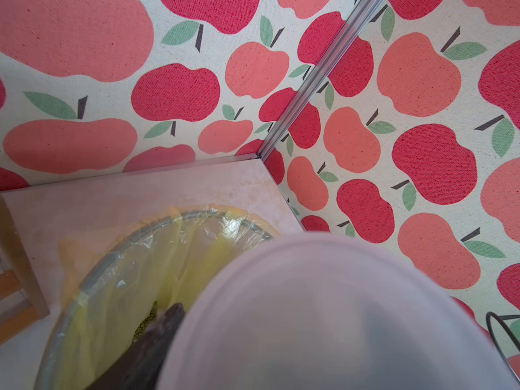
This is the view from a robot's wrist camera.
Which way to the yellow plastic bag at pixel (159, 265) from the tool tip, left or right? Left!
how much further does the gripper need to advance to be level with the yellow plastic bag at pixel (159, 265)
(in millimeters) It's 103 millimeters.
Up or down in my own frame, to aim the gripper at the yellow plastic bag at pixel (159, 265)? It's down in the gripper's frame.
